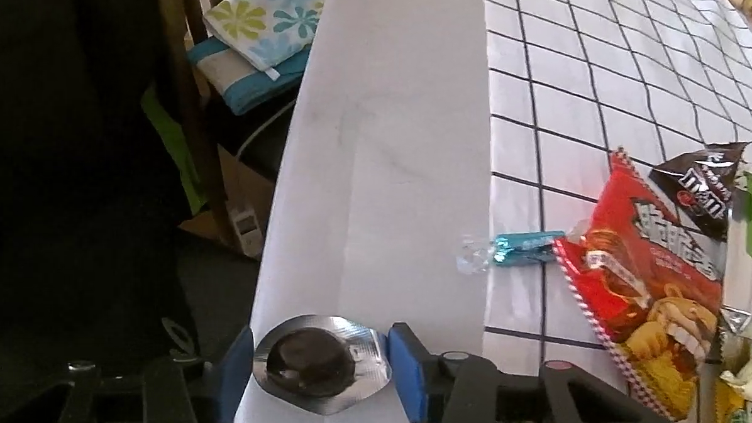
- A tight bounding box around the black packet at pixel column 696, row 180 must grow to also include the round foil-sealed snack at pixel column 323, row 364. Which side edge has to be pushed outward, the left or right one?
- Left.
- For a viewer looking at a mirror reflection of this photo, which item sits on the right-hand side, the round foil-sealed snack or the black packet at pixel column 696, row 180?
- The round foil-sealed snack.
